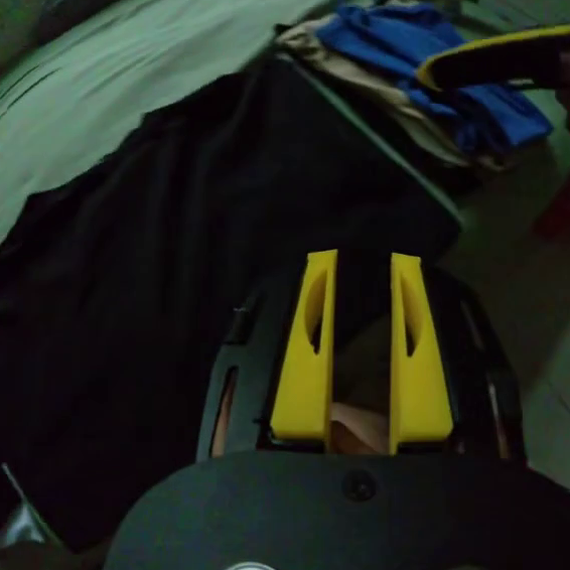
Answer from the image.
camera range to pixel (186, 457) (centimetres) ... 25.0
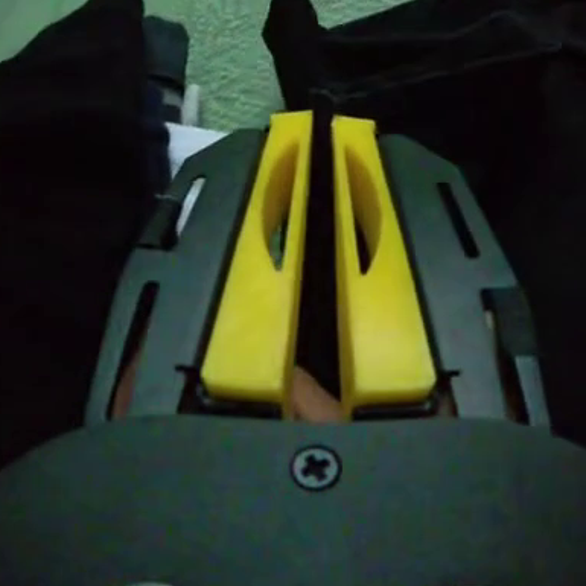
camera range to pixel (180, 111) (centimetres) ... 24.7
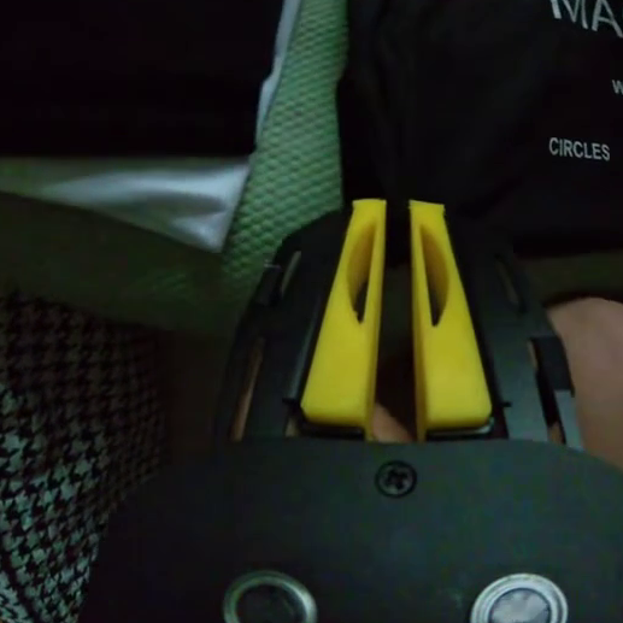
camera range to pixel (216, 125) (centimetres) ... 19.4
